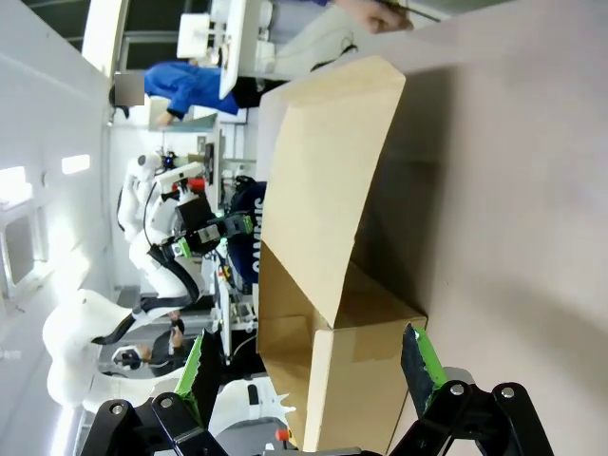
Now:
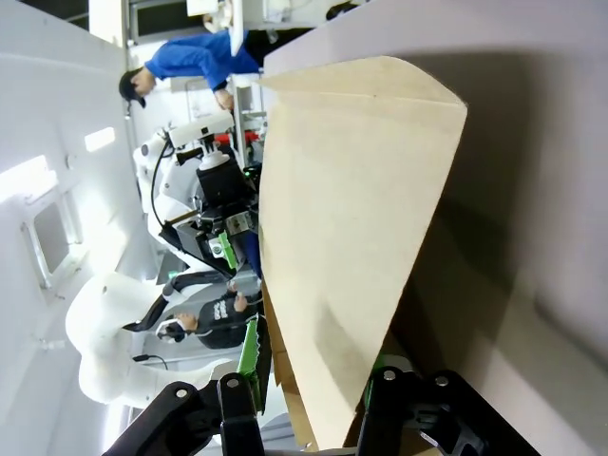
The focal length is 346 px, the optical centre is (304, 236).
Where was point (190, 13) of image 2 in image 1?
[179, 55]
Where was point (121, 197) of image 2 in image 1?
[87, 225]
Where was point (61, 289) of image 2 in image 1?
[22, 302]
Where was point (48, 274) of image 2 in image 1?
[12, 284]
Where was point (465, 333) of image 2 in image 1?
[421, 239]
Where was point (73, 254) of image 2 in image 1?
[37, 271]
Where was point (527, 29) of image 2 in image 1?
[451, 57]
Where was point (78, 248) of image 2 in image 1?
[42, 266]
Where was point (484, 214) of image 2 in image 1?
[428, 158]
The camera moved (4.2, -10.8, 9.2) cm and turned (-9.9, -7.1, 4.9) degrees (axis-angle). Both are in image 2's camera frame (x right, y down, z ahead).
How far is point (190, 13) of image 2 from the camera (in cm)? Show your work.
Same point in image 1: (179, 55)
Lens distortion: too large to triangulate
Estimated depth: about 341.1 cm
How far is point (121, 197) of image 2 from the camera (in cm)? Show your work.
Same point in image 1: (87, 225)
Lens distortion: too large to triangulate
Estimated depth: about 429.0 cm
